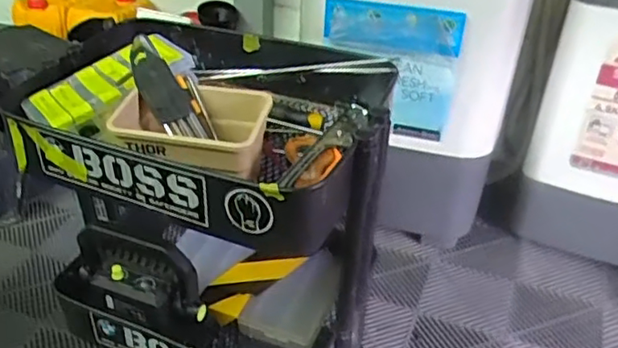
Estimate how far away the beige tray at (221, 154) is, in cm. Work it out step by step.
Opposite edges: (106, 120), (261, 154)
Physical span ≈ 17.5 cm
Span in pixels = √((261 - 106)² + (154 - 120)²) = 159 px
Focal length ≈ 620 px
Depth = focal length × physical span / span in pixels = 620 × 17.5 / 159 = 68.2 cm
